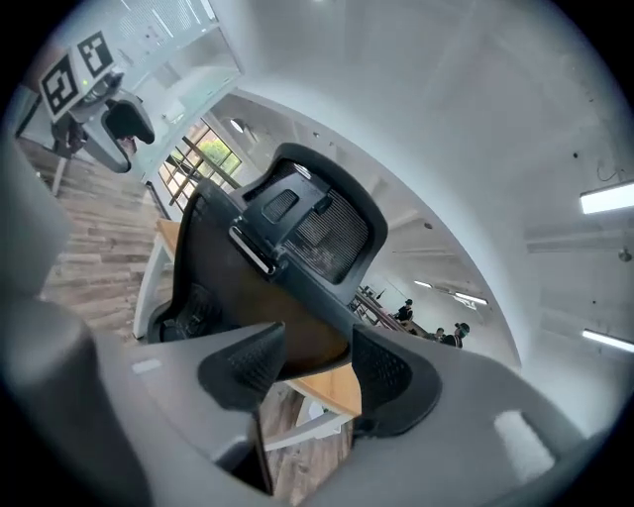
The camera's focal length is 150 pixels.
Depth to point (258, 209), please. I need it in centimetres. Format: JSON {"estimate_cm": 18.6}
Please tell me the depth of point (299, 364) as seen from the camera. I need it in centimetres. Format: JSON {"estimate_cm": 28.7}
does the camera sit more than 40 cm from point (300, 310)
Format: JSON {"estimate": false}
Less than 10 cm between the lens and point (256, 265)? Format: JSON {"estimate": false}
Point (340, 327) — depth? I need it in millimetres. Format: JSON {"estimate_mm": 230}
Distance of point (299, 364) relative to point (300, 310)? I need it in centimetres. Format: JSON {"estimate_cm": 15.5}
